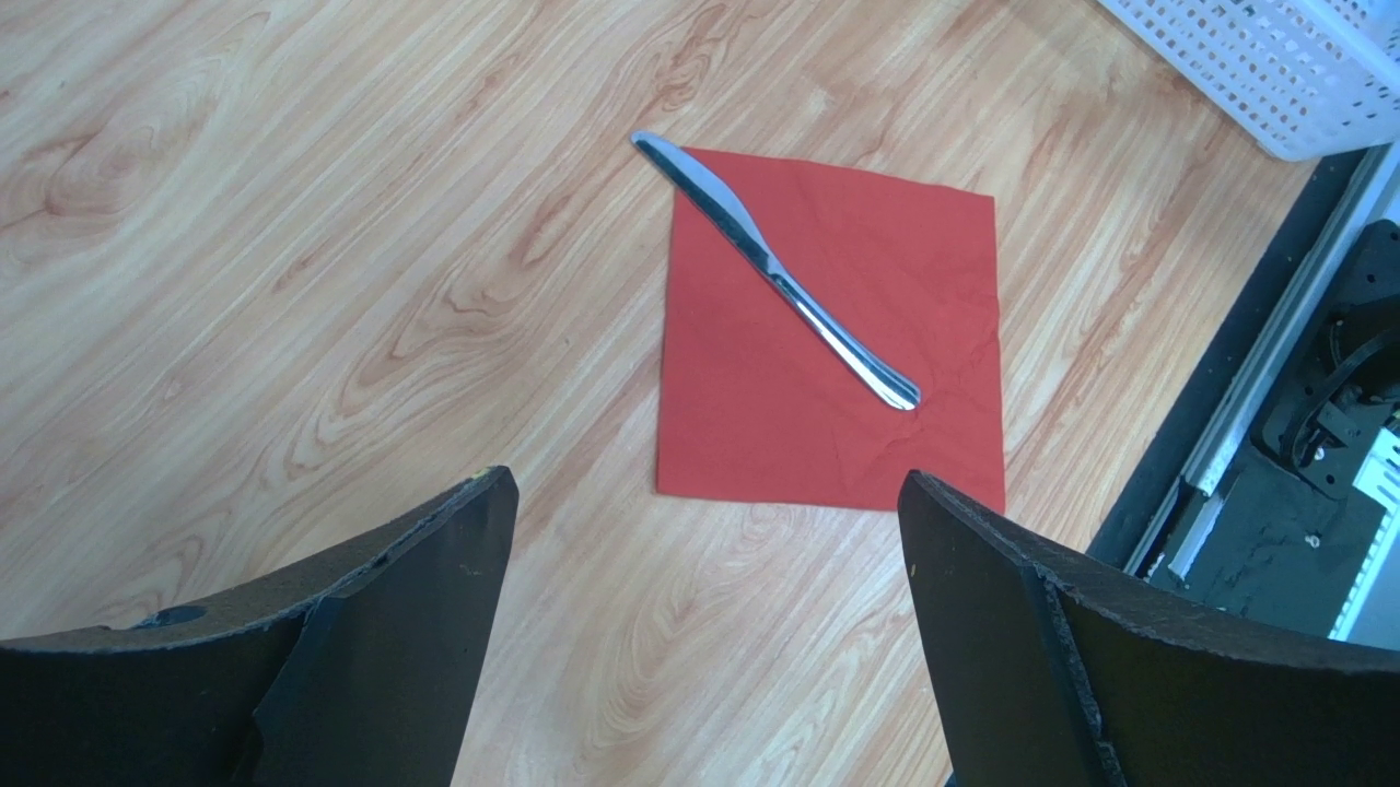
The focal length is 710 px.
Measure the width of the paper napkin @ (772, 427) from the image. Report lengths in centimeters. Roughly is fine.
roughly 20 cm
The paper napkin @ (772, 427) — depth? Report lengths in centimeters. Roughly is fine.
roughly 40 cm
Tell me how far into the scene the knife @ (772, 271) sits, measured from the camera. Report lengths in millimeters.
roughly 409 mm
